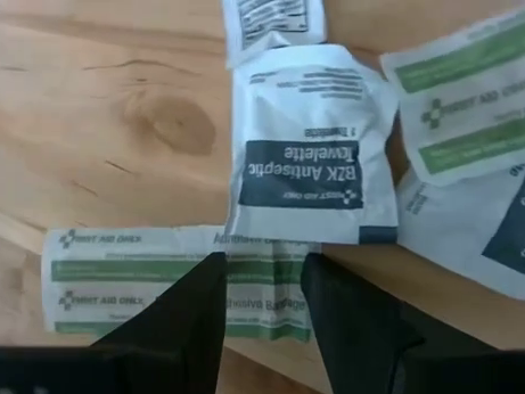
- Which piece, right or left, would the white sachet near (314,103) land in if the picture were sliced top to bottom at a point between the white sachet near (314,103) and the packet near (501,85)?
[A] left
[B] right
- A
- Which direction, left or right as seen in the image, should the packet near (501,85) be nudged to get it farther from the white sachet near (314,103)?
[A] right
[B] left
- A
